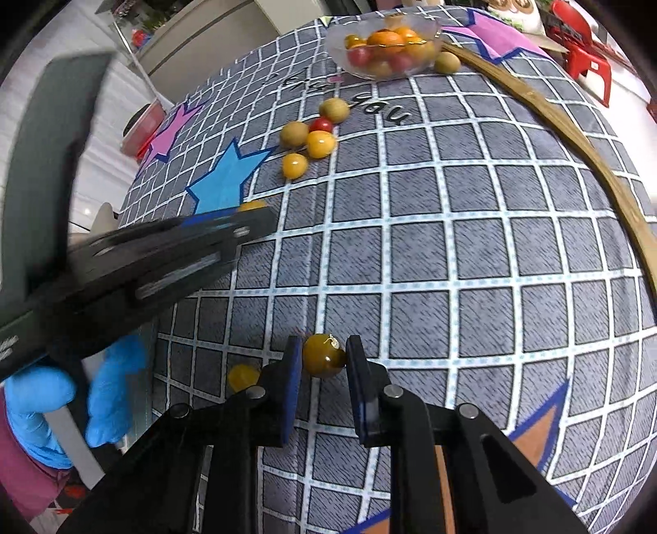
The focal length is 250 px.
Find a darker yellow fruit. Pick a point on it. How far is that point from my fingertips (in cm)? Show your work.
Where the fingertips would meet: at (324, 349), depth ~ 12.9 cm
Darker yellow fruit: at (323, 355), depth ~ 11.4 cm
Forward = object depth - fingertip depth = 11.4 - 12.9 = -1.5 cm
Right of the fingertips ~ -0.1 cm
Down from the fingertips ~ -0.1 cm
Distance = sqrt(forward**2 + right**2 + down**2) = sqrt((-1.5)**2 + (-0.1)**2 + (-0.1)**2) = 1.5 cm
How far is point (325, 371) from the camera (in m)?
0.116
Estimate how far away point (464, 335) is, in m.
0.118
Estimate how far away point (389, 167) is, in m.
0.162
